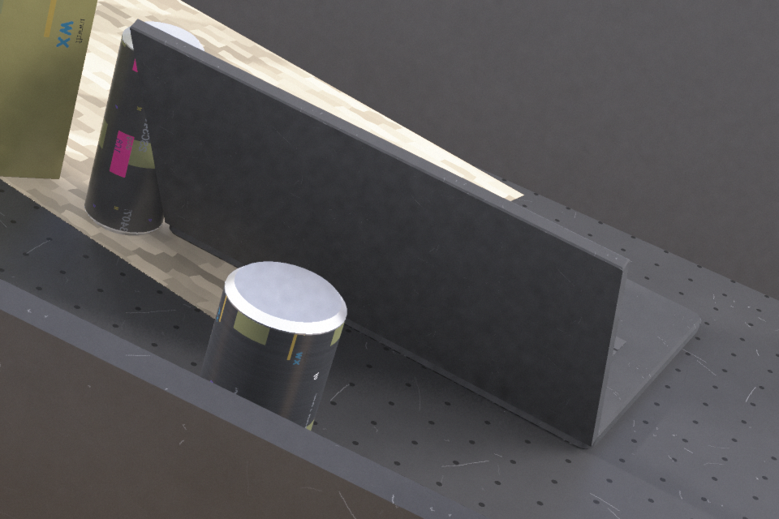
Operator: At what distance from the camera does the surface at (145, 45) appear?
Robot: 1087mm
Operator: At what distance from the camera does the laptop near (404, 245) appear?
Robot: 1095mm
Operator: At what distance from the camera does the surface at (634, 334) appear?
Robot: 1279mm
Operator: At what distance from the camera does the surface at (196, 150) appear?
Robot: 1148mm
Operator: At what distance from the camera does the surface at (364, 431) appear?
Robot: 1113mm
